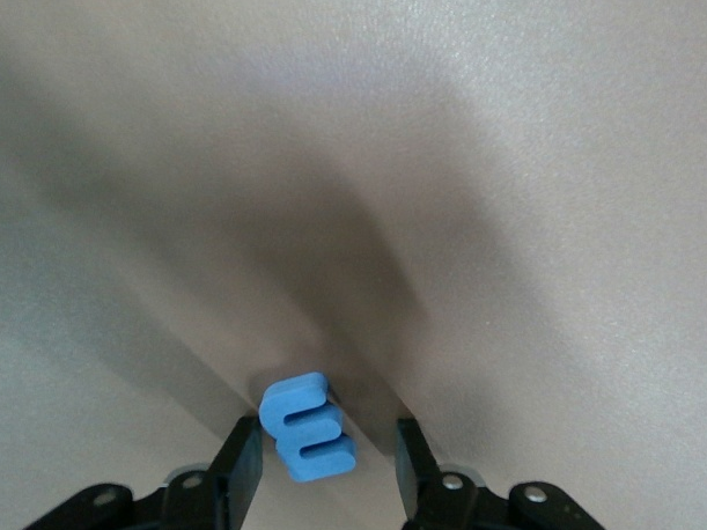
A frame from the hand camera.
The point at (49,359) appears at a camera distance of 147 mm.
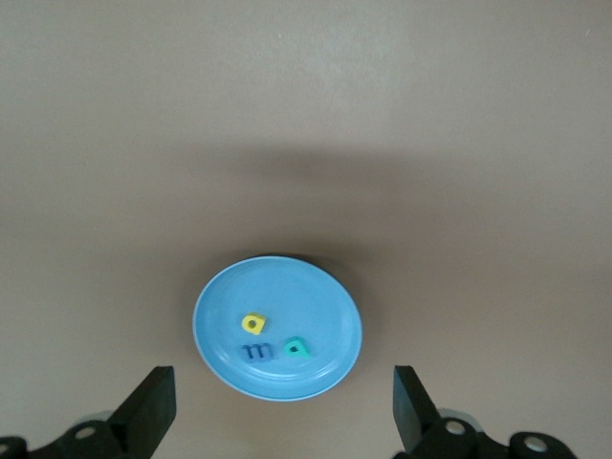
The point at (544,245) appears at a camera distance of 403 mm.
